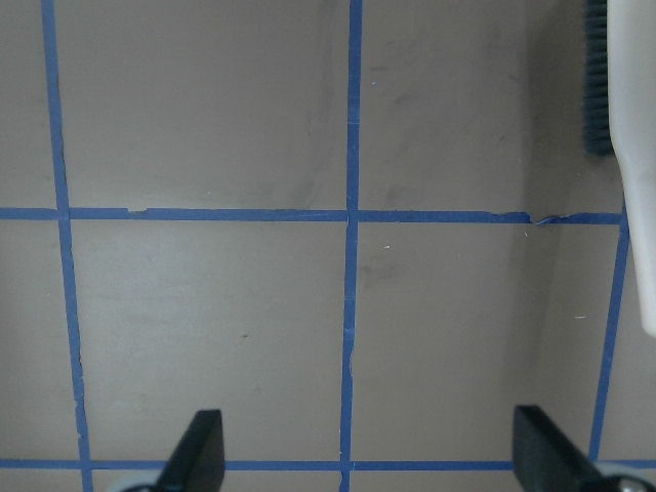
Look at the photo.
The camera sees point <115, 216> at a depth of 402 mm.
As far as I can tell, point <401, 395> is 439 mm from the camera.
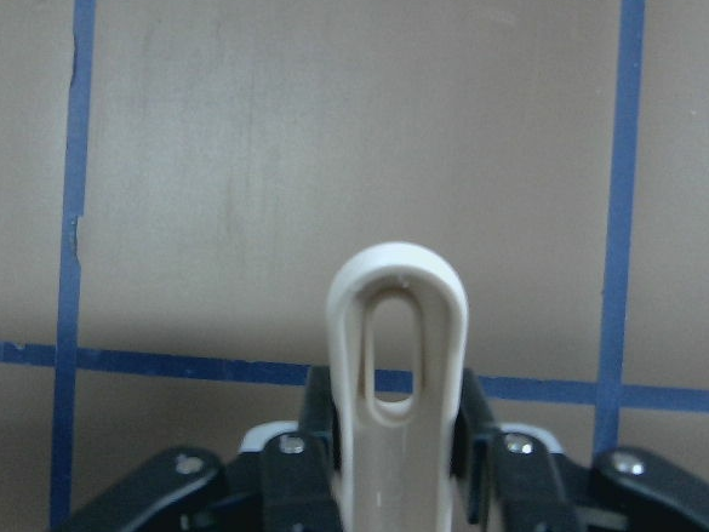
The camera sees point <544, 91> at a depth of 250 mm.
As far as I can tell, point <657, 457> is 104 mm from the camera.
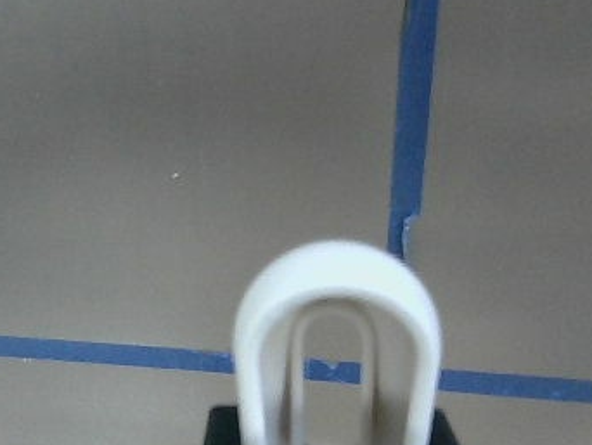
The camera sees point <49, 99> at a depth of 272 mm.
As far as I can tell, point <203, 246> is 287 mm from the camera.
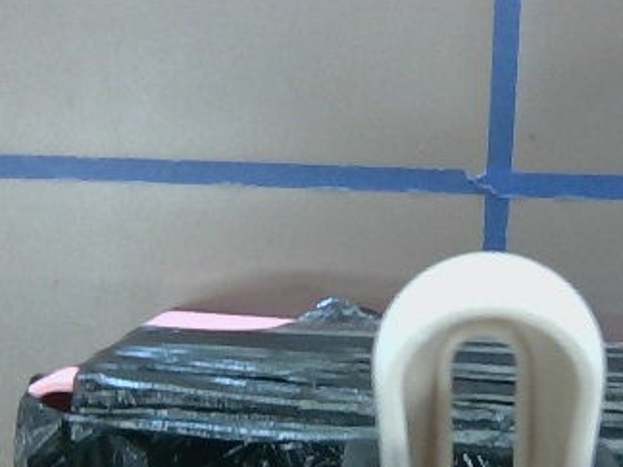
The camera sees point <448, 14> at a depth of 342 mm.
As far as I can tell, point <104, 360> is 295 mm from the camera.
